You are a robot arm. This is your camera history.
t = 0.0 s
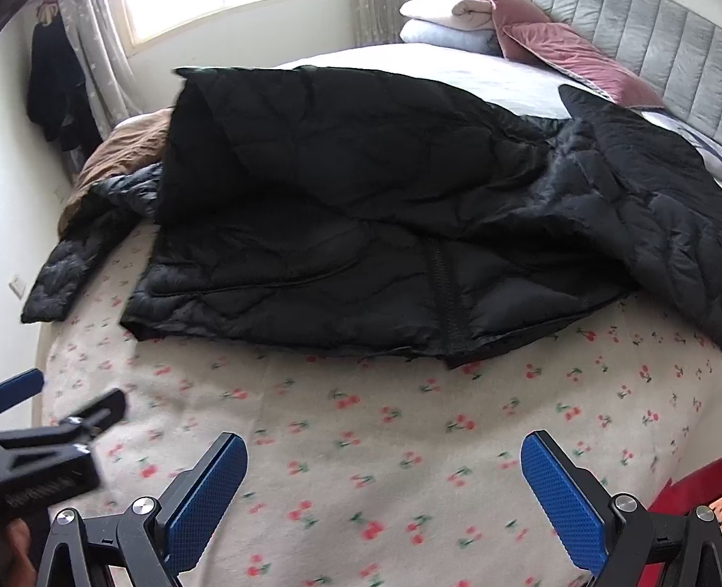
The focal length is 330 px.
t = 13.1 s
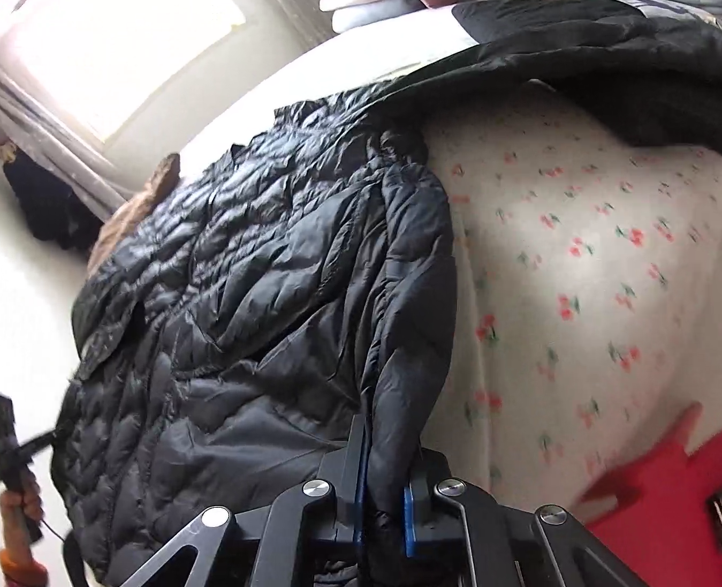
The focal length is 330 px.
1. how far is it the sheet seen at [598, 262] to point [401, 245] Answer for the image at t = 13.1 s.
~11.9 cm
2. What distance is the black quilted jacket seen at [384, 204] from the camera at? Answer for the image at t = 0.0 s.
~27.8 cm
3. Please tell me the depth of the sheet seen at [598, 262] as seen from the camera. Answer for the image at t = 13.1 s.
~15.8 cm
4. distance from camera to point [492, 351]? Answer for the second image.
~16.3 cm
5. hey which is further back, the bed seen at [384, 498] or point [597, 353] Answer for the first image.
point [597, 353]
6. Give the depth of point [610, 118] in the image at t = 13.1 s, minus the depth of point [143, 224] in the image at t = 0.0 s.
-19.6 cm
